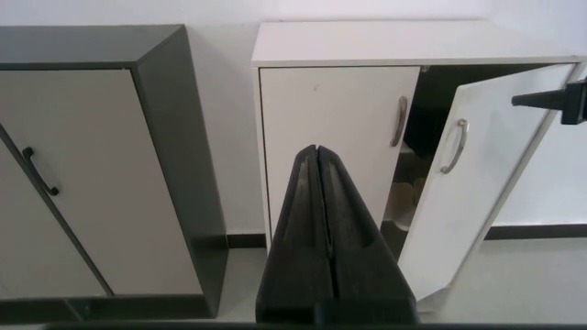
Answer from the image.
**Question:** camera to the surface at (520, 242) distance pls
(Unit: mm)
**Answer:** 1078mm

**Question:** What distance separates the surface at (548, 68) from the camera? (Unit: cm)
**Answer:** 45.7cm

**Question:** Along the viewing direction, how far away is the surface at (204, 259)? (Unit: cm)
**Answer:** 78.5cm

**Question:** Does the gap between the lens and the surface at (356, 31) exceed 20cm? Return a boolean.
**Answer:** true

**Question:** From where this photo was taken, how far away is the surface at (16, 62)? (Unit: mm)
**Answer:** 442mm

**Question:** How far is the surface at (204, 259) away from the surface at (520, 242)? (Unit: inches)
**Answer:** 42.3in

